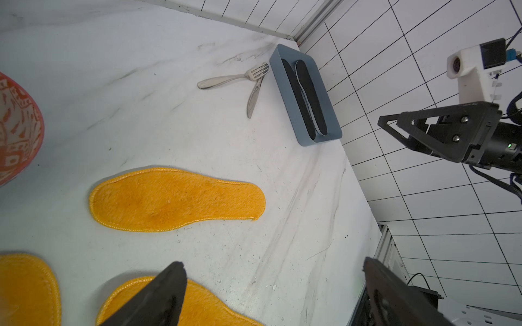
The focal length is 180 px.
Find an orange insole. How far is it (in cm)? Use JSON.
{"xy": [156, 199], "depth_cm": 24.0}
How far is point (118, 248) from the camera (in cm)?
20.5
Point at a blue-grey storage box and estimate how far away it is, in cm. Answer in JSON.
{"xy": [332, 124], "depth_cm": 57.2}
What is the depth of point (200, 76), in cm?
34.1
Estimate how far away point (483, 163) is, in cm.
19.8
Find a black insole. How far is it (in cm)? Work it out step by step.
Location: (301, 70)
Edges: (297, 61), (326, 134)
Size in pixels = √((326 - 297)² + (134 - 61)²) = 79 px
Real size ≈ 22.3 cm
Depth = focal length · real size / size in pixels = 180 · 22.3 / 79 = 50.8 cm
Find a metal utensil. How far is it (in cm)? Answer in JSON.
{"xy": [256, 72], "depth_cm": 44.6}
